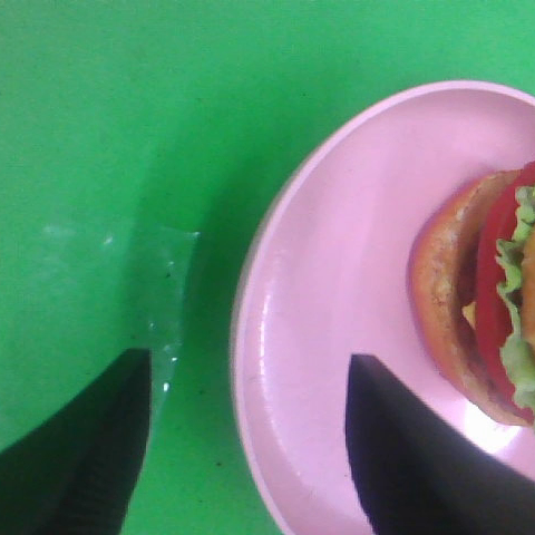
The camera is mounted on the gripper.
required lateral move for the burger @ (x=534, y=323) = right
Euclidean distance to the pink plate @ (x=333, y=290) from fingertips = 11.4 centimeters
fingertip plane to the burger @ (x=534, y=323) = 6.8 centimeters
